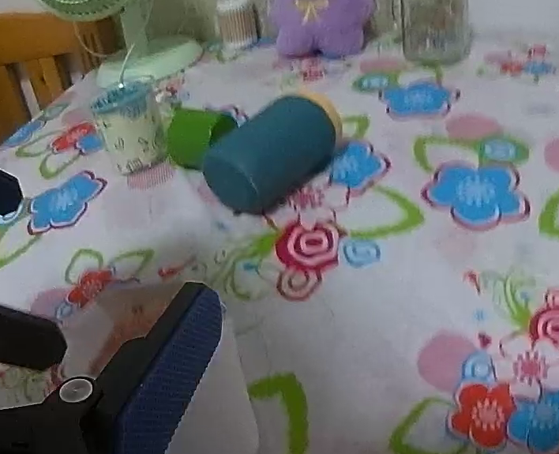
[request] Guess how far the point at <110, 238> is from the lens. Use m. No need to be exact.
[reply] 0.38 metres.
[request] Guess how far the point at <119, 61> is from the lens. Use m. No need to be exact.
[reply] 0.69 metres.
[request] Guess how far the point at <371, 425> is from the lens. Use m. No need to be exact.
[reply] 0.22 metres.
